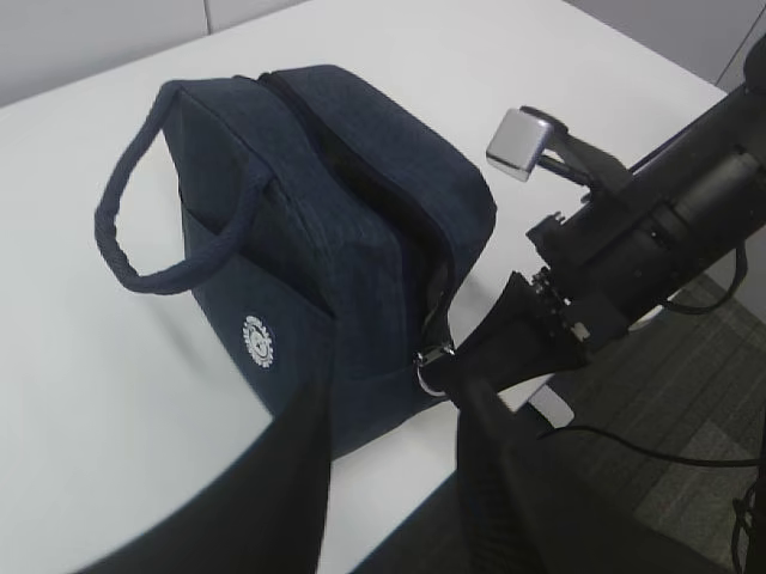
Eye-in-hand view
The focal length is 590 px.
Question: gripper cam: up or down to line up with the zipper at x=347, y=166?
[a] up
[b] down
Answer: a

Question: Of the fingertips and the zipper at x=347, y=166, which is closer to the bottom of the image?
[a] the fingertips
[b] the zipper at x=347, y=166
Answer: a

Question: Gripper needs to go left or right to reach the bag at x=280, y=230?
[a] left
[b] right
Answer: a

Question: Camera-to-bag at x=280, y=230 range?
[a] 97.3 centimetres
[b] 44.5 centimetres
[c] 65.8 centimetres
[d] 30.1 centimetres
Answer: d

